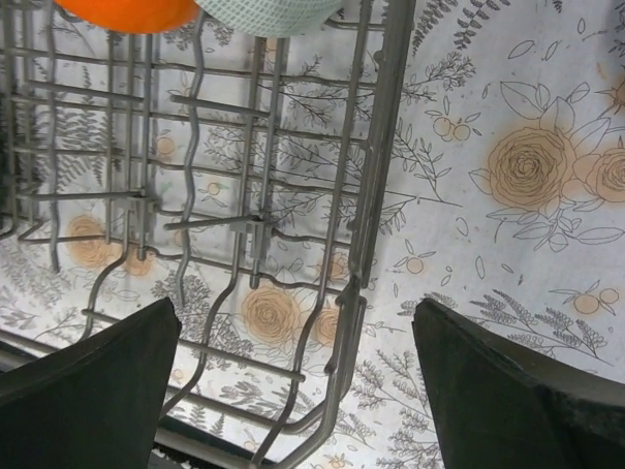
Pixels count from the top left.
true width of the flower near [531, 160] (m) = 0.04
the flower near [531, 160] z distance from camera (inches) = 9
